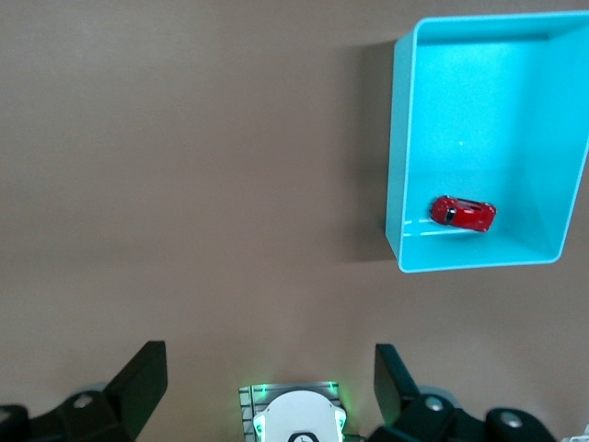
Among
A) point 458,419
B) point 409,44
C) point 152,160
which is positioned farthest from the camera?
point 152,160

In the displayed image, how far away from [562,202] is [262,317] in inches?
18.78

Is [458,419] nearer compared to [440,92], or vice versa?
[458,419]

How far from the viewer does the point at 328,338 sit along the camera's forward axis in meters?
0.642

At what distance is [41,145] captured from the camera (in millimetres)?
497

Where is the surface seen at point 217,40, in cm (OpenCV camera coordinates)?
(-10.3, -23.7, 46.0)

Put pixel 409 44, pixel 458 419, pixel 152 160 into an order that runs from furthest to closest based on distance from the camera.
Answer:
1. pixel 152 160
2. pixel 409 44
3. pixel 458 419

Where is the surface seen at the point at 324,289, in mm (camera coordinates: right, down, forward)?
(46, 113, 602)

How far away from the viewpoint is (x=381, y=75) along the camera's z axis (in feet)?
1.593

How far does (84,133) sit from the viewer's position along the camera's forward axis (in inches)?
19.44

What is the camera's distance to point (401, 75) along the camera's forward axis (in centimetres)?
45.1

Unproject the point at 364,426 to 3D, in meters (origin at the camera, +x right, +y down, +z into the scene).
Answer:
(0.141, 0.425, 0.735)

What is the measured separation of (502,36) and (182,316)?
640 millimetres

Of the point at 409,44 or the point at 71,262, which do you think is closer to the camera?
the point at 409,44

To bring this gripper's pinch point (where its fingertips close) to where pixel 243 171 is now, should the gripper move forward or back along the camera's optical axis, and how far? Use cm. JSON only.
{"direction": "forward", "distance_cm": 35.9}

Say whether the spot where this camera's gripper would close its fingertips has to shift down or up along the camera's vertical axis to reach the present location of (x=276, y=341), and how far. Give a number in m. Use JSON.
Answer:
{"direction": "down", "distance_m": 0.154}

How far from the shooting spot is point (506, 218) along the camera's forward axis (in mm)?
562

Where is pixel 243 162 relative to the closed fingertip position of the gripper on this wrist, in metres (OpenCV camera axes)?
(-0.067, -0.147, 0.355)

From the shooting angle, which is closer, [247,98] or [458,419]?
[458,419]

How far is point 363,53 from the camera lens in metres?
0.474

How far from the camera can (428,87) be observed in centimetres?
49.3

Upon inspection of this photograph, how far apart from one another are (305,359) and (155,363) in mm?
561

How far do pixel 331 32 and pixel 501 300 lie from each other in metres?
0.521

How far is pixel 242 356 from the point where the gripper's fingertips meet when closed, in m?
0.528

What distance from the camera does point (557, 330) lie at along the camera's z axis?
0.647 metres

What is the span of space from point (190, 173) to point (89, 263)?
0.227 m

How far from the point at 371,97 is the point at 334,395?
0.557m
